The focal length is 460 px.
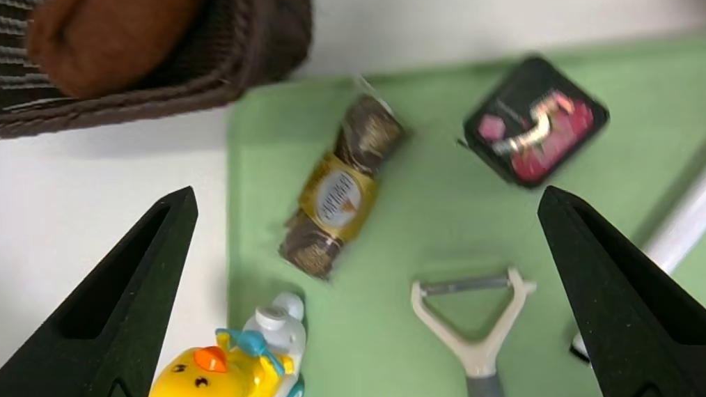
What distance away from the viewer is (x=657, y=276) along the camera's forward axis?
0.308 feet

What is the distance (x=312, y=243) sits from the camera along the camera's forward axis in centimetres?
28.0

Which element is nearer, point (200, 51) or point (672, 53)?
point (672, 53)

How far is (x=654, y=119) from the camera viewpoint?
0.781ft

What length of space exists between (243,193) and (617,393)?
289 mm

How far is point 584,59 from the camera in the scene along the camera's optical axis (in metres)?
0.25

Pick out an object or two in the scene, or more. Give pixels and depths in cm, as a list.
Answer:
- chocolate pack (342, 190): 26.9 cm
- peeler (477, 336): 26.9 cm

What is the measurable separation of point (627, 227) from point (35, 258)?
538 mm

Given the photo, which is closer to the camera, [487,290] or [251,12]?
[251,12]

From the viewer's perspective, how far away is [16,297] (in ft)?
1.58

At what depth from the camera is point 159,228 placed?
0.342 feet

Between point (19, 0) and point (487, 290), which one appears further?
point (19, 0)

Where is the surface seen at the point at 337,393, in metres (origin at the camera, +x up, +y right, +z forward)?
(-0.136, -0.011, 0.308)

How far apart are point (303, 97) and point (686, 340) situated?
0.895ft

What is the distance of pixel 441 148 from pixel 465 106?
0.03m

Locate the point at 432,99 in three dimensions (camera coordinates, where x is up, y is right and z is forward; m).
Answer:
(0.060, 0.048, 0.285)

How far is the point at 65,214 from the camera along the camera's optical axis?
1.454ft

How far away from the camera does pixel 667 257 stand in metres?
0.22
